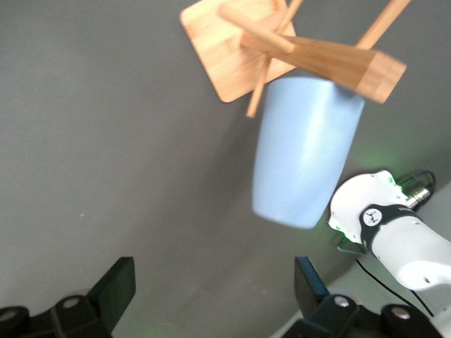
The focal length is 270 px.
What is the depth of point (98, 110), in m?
0.468
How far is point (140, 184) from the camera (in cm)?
54.9
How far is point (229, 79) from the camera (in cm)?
47.1
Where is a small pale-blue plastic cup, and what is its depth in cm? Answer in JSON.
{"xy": [312, 114], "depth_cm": 19.5}
